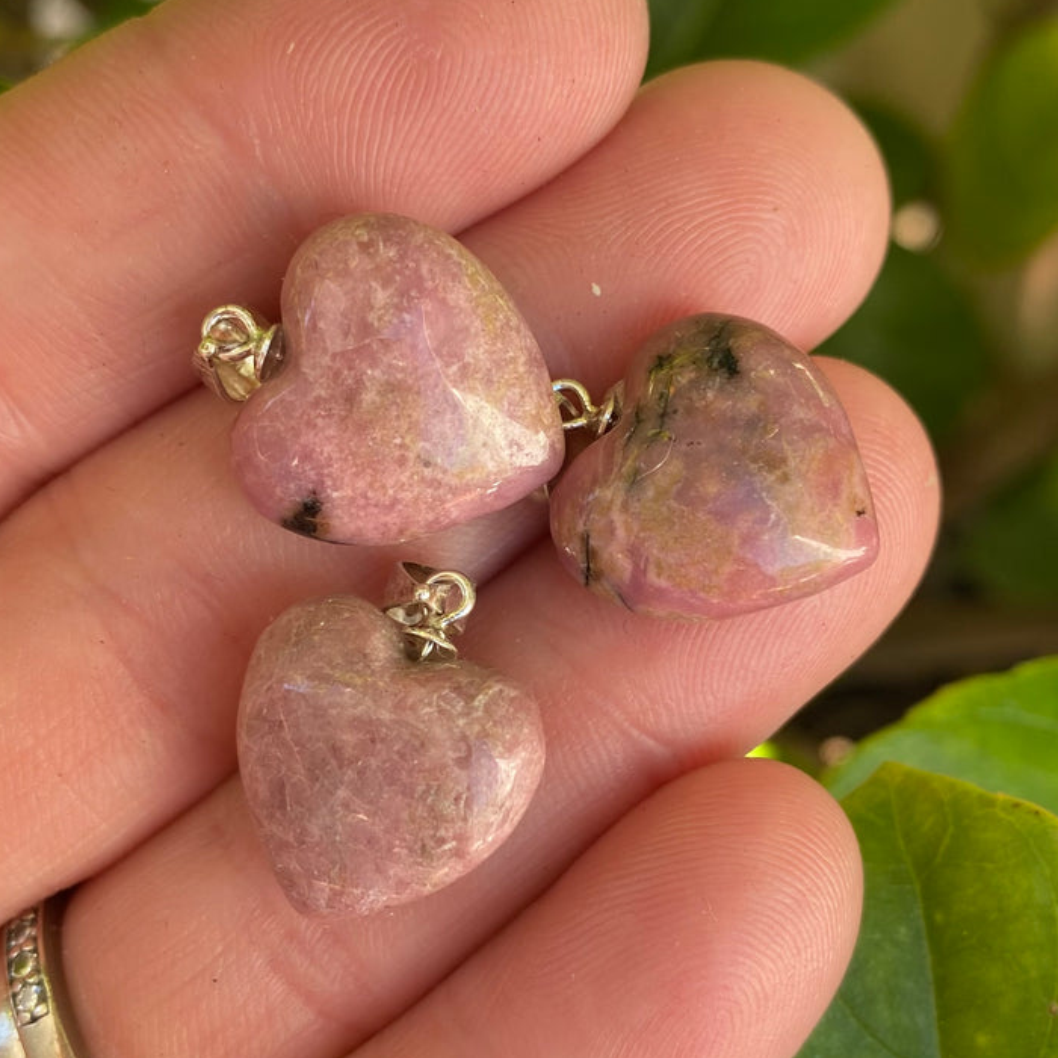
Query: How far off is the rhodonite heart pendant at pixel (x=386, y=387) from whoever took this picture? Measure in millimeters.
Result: 126
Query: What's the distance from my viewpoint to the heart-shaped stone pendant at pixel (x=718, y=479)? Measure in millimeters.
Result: 125
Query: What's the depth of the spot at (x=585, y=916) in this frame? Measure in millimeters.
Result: 123
